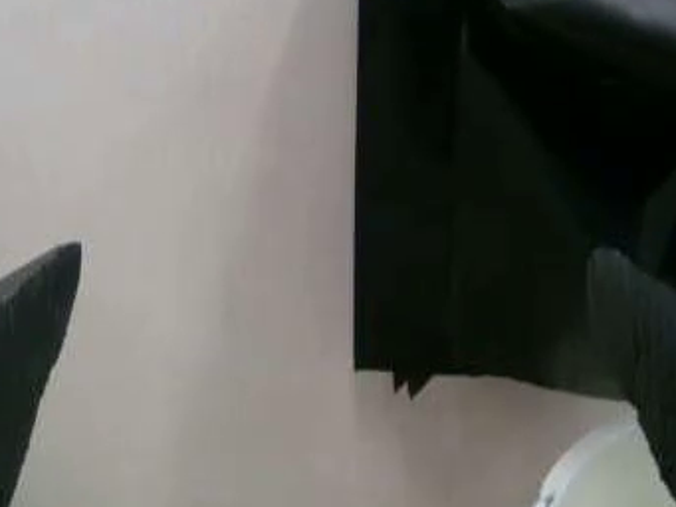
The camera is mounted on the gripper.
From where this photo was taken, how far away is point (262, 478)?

About 22.2 inches.

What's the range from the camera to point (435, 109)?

About 16.4 inches.

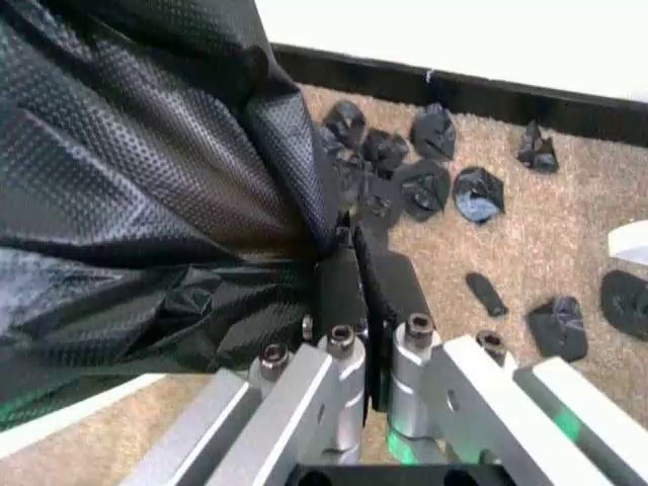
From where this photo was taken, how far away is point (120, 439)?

About 15.4 inches.

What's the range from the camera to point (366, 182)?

About 18.4 inches.

